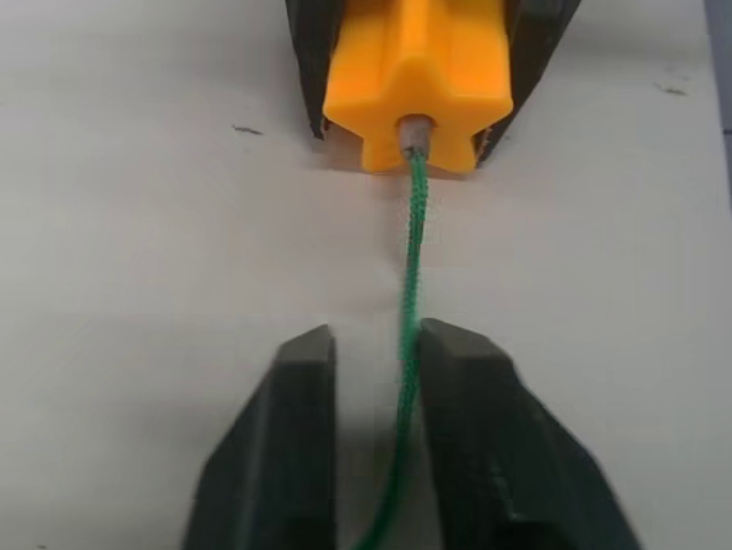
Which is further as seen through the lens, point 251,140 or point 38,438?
point 251,140

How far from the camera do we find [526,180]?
12.3 centimetres

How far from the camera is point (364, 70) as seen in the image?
0.107 meters

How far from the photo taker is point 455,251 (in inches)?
4.50

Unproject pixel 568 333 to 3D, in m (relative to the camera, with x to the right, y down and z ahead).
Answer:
(0.038, 0.011, 0.108)

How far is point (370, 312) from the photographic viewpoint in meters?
0.107

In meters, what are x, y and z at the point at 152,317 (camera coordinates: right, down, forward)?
(-0.040, 0.008, 0.104)

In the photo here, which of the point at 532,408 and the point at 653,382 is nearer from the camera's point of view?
the point at 532,408

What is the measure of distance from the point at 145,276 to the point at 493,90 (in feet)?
0.239

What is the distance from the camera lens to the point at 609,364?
0.106 meters

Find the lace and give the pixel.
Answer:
(412, 269)

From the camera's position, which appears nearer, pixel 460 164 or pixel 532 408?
pixel 532 408

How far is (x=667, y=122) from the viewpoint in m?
0.134

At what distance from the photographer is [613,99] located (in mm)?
136

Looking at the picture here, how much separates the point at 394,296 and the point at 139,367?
0.049 metres

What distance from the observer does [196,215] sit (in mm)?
115

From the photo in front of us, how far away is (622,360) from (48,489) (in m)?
0.103

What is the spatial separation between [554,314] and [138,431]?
7.9 cm
